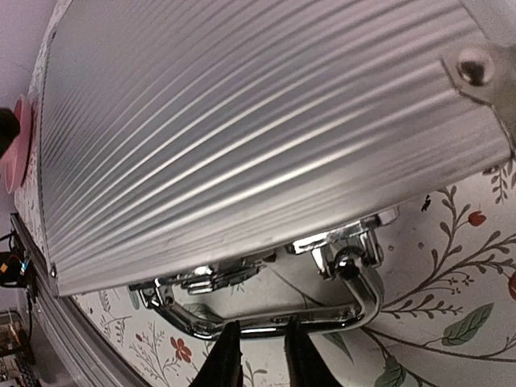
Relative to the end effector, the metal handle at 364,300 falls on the right.
